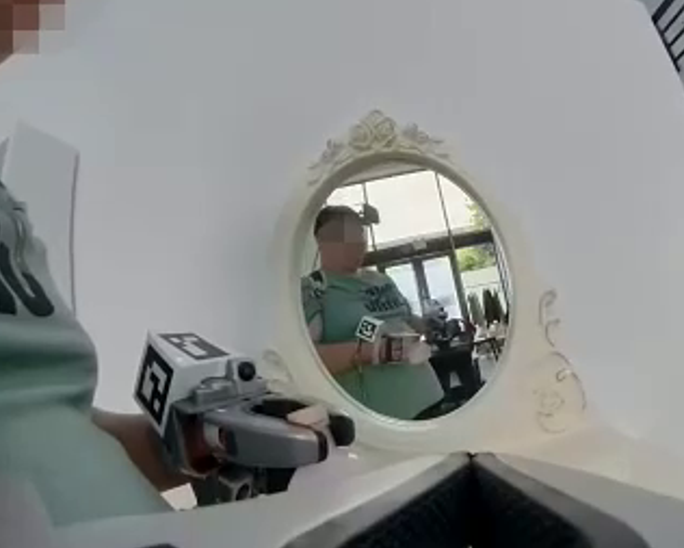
[request] Of pixel column 429, row 198 and pixel column 165, row 245, which has the smaller depth?
1) pixel column 429, row 198
2) pixel column 165, row 245
[reply] 1
[request] Could you tell me how far apart pixel column 472, row 351 and pixel column 633, row 144 really are?
1) 66.8 cm
2) 209.2 cm
3) 370.4 cm
4) 118.2 cm
[reply] 1
[request] Is it more than 28 cm from the camera to pixel column 639, row 105?
1) Yes
2) No
[reply] 1
[request] Find the distance between pixel column 633, row 144 and the camera.
1) 56.8 cm
2) 30.4 cm
[reply] 1
[request] Now find how far pixel column 639, row 105 is from pixel column 514, row 369.
1) 78.5 cm
2) 139.3 cm
3) 44.3 cm
[reply] 1
[request] Distance of pixel column 472, row 351 from the lens?
1) 127.5 cm
2) 62.8 cm
3) 89.5 cm
4) 181.7 cm
[reply] 2
[request] How far away does pixel column 514, row 369 sit from the point where this was shot?
1) 31.2 cm
2) 56.6 cm
[reply] 2
